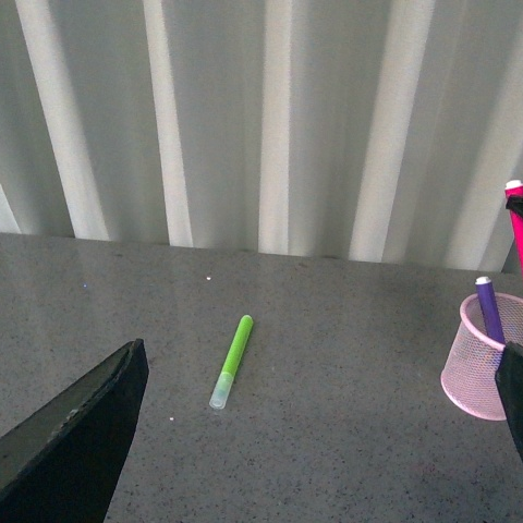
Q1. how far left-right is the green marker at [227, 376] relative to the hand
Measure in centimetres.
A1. 6.1 cm to the left

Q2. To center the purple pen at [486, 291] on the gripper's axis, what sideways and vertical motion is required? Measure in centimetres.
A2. 19.6 cm to the right / 16.4 cm down

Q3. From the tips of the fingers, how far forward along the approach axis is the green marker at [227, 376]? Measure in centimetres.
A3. 25.5 cm

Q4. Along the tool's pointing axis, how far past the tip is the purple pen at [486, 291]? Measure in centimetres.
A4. 28.0 cm

